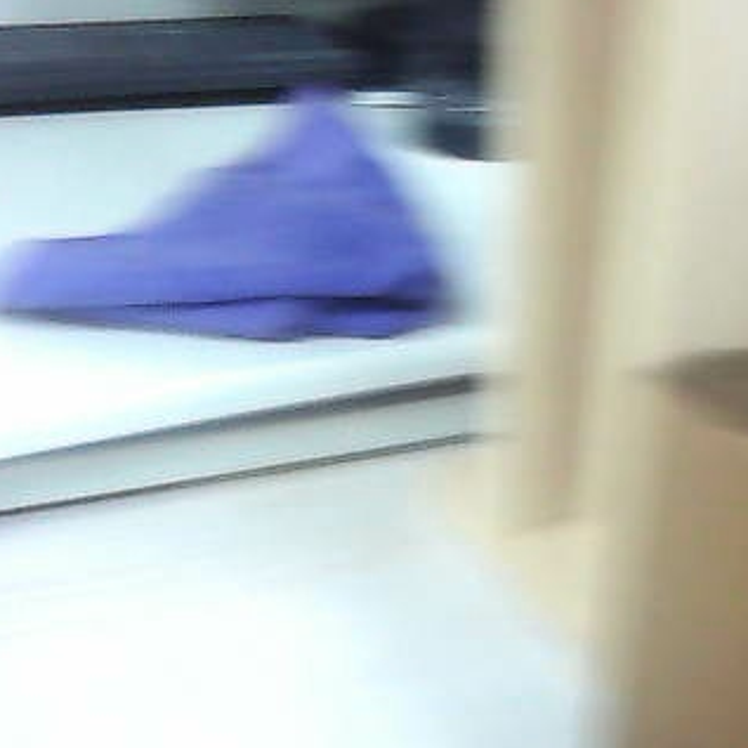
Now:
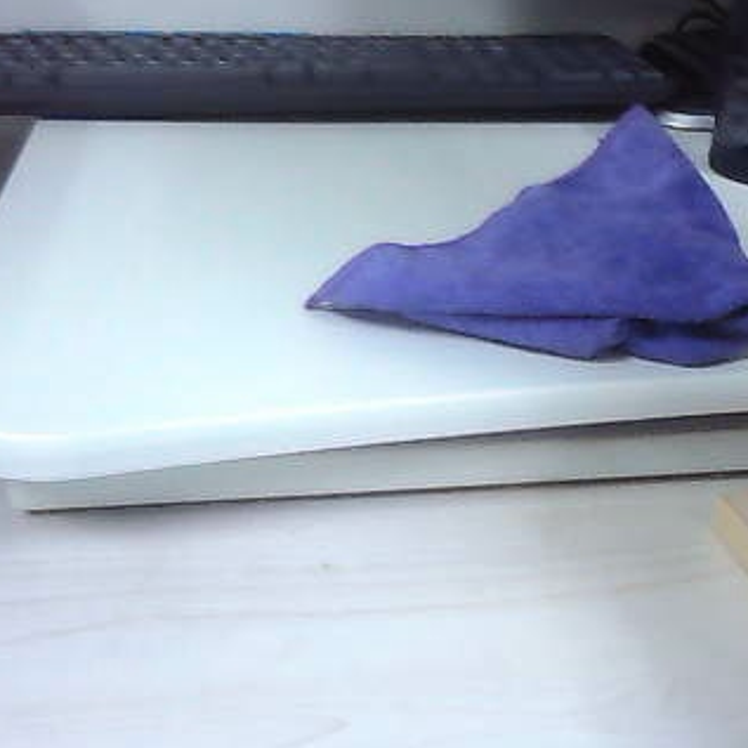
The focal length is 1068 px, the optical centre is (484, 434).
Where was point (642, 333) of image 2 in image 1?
[323, 310]
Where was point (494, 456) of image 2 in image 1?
[187, 451]
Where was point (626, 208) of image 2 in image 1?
[304, 189]
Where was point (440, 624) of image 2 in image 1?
[137, 629]
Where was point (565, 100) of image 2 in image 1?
[251, 82]
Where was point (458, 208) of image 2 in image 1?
[130, 198]
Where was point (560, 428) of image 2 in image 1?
[249, 414]
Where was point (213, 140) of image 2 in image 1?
out of view
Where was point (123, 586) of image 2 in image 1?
out of view
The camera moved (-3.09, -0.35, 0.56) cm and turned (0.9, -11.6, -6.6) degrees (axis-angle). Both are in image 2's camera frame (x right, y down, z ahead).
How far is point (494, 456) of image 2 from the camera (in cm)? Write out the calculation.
Match in image 1: (187, 451)
Lens distortion: small
Corrected for the turn = (187, 451) rotated by (-0.9, 11.6, 6.6) degrees = (409, 446)
Parallax in x = 409 - 494 = -85 px
Pixels from centre = 409 - 484 = -75 px
Depth = (focal length * move right - pixels from centre * move ahead) / parallax = (1068 * (-3.09) - (-75) * 0.56) / (-85) = (-3300.12 - (-42)) / (-85) = -3258.12 / (-85) = 38.3 cm
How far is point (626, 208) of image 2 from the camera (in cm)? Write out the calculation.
Match in image 1: (304, 189)
Lens distortion: small
Corrected for the turn = (304, 189) rotated by (-0.9, 11.6, 6.6) degrees = (550, 203)
Parallax in x = 550 - 626 = -76 px
Pixels from centre = 550 - 484 = 66 px
Depth = (focal length * move right - pixels from centre * move ahead) / parallax = (1068 * (-3.09) - 66 * 0.56) / (-76) = (-3300.12 - 36.96) / (-76) = -3337.08 / (-76) = 43.9 cm
